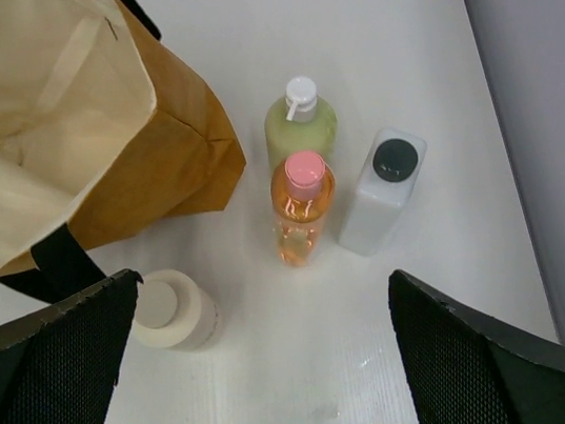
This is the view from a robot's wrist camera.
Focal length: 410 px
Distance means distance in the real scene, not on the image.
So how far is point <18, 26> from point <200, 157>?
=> 21 centimetres
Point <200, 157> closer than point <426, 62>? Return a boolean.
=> true
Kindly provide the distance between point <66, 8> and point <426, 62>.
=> 46 centimetres
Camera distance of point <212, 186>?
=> 48 centimetres
